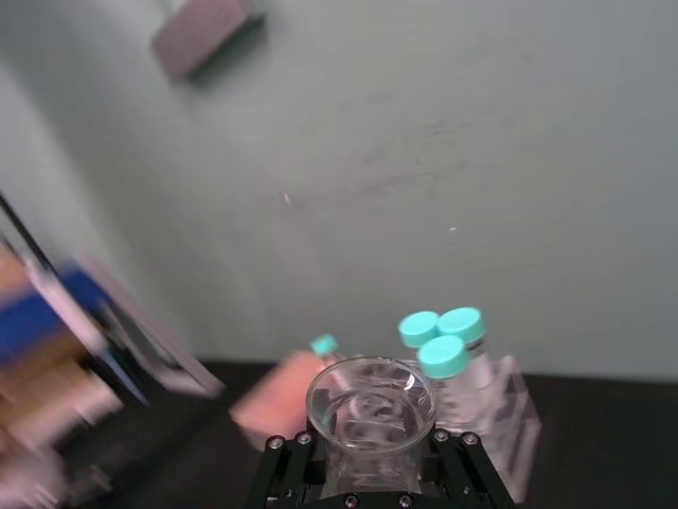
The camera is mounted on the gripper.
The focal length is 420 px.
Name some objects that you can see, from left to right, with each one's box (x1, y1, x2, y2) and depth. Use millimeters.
blue object: [0, 265, 112, 367], 565 mm
pink block: [151, 0, 251, 78], 716 mm
pink block: [230, 351, 325, 450], 443 mm
bottle with teal cap: [309, 334, 345, 367], 373 mm
blue object: [398, 311, 439, 348], 330 mm
bottle with teal cap: [417, 335, 478, 432], 281 mm
blue object: [417, 335, 469, 379], 283 mm
bottle with teal cap: [438, 308, 494, 389], 306 mm

